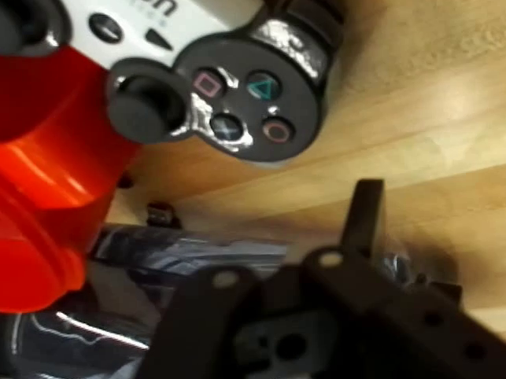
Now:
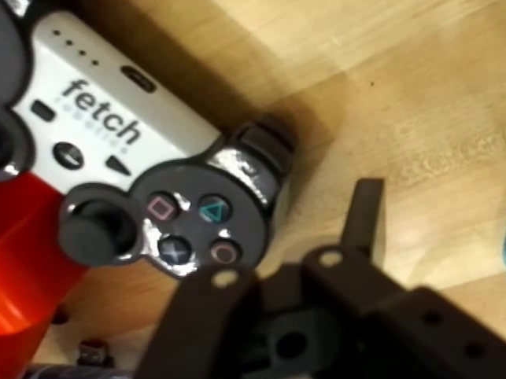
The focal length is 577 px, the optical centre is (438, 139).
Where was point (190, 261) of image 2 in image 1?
[243, 138]
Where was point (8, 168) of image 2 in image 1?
[45, 42]
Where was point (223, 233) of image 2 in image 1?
[274, 110]
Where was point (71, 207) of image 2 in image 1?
[116, 84]
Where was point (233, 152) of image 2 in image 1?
[278, 25]
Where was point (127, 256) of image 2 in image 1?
[179, 132]
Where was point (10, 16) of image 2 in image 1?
out of view
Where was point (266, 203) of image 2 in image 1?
[317, 79]
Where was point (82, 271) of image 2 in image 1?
[136, 147]
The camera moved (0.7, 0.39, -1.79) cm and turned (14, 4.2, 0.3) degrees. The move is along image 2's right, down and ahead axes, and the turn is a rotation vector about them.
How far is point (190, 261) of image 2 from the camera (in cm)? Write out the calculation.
In image 1: (243, 138)
Lens distortion: small
With the camera's turn undone = (243, 138) rotated by (-14, -4.2, -0.3) degrees = (188, 285)
Shift in y = 285 - 261 = 24 px
Pixels from centre = 285 - 139 = 146 px
Depth = (focal length * move down - pixels from centre * move ahead) / shift = (577 * 0.39 - 146 * (-1.79)) / 24 = (225.03 - (-261.34)) / 24 = 486.37 / 24 = 20.3 cm
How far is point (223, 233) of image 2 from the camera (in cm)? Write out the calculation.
In image 1: (274, 110)
Lens distortion: small
With the camera's turn undone = (274, 110) rotated by (-14, -4.2, -0.3) degrees = (224, 255)
Shift in y = 255 - 233 = 22 px
Pixels from centre = 255 - 139 = 116 px
Depth = (focal length * move down - pixels from centre * move ahead) / shift = (577 * 0.39 - 116 * (-1.79)) / 22 = (225.03 - (-207.64)) / 22 = 432.67 / 22 = 19.7 cm
